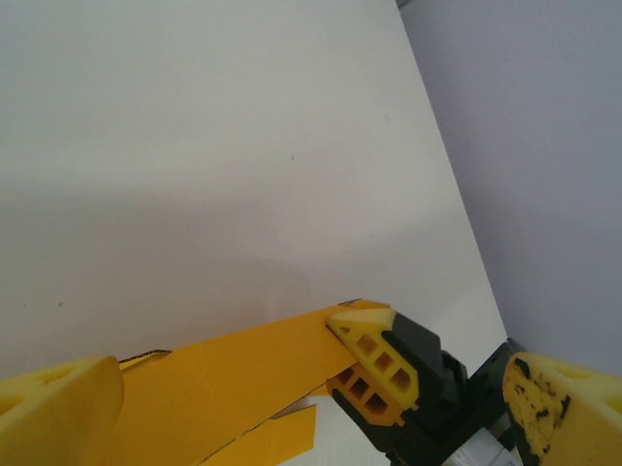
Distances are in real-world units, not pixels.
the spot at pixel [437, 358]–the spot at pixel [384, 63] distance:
46.7 cm
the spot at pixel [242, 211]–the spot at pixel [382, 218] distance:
20.0 cm
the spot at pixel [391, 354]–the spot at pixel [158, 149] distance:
21.0 cm
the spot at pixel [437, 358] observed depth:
20.9 cm
